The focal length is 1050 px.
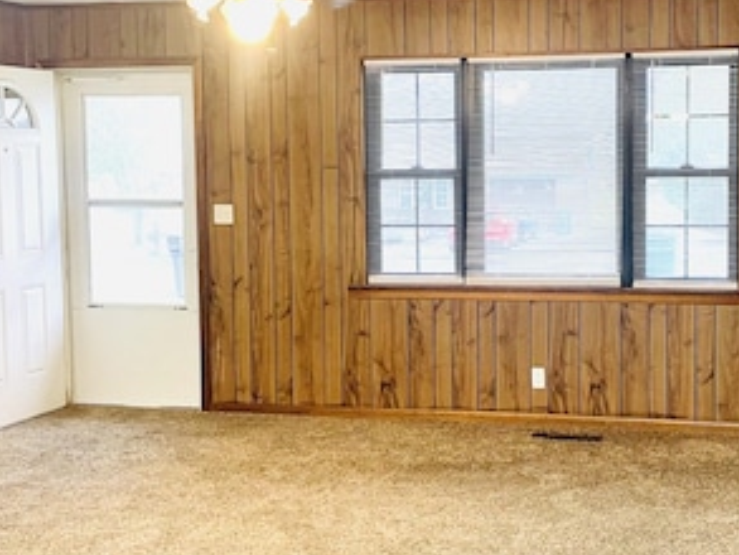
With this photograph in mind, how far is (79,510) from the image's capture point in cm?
477

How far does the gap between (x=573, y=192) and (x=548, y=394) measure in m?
1.16

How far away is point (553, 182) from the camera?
19.1 ft

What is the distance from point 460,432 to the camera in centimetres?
584

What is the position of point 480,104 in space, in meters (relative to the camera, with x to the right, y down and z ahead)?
(0.64, -0.98, 5.94)

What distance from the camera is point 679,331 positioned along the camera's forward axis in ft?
18.5

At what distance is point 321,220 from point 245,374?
1058mm

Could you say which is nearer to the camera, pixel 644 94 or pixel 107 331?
pixel 644 94

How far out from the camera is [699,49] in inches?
215

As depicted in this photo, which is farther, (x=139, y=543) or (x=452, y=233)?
(x=452, y=233)

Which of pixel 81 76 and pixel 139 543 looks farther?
pixel 81 76

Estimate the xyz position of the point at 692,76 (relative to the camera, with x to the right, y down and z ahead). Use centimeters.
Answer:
(176, -110, 555)

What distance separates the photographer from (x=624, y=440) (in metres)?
5.53

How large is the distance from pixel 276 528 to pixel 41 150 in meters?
3.20

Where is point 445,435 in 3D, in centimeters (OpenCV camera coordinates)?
(42, 87, 581)

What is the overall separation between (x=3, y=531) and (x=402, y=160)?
286 cm

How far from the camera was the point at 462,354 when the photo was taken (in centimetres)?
607

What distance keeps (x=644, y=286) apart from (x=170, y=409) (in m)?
2.97

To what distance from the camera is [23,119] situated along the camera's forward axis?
6464mm

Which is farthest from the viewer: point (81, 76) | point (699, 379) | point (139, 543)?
point (81, 76)

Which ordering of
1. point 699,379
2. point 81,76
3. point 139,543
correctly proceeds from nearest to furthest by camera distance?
point 139,543
point 699,379
point 81,76

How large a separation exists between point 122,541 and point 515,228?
2.74 meters

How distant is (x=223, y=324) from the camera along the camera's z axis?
6543 millimetres
